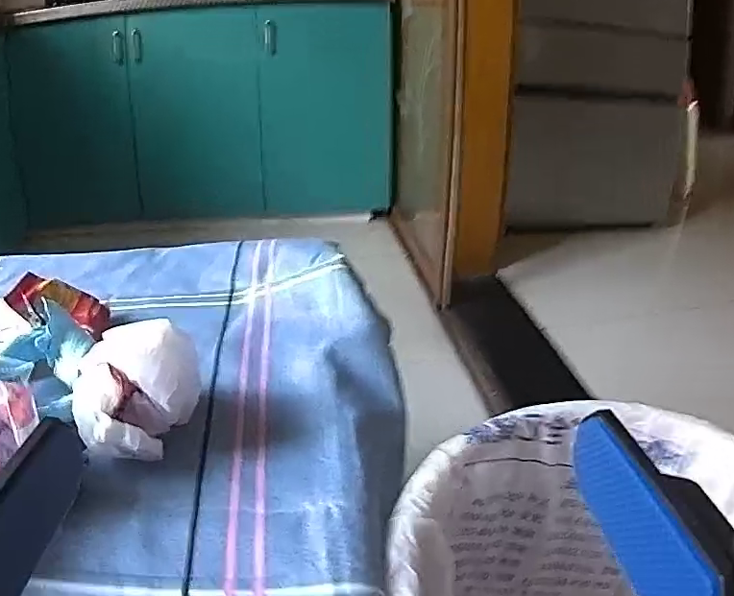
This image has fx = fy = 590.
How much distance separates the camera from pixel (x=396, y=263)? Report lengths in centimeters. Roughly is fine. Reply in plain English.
Along the camera's viewing axis, pixel (x=396, y=263) is 178 cm out.
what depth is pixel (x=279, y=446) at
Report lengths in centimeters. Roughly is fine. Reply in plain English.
From where the picture was taken, pixel (x=279, y=446) is about 36 cm away.
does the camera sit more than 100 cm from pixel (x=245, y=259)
no
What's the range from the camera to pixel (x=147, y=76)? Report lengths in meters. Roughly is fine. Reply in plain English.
The camera is separated from pixel (x=147, y=76) by 1.70 m.
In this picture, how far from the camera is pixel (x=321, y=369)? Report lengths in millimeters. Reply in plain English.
The depth of pixel (x=321, y=369) is 420 mm.
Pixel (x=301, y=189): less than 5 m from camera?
yes
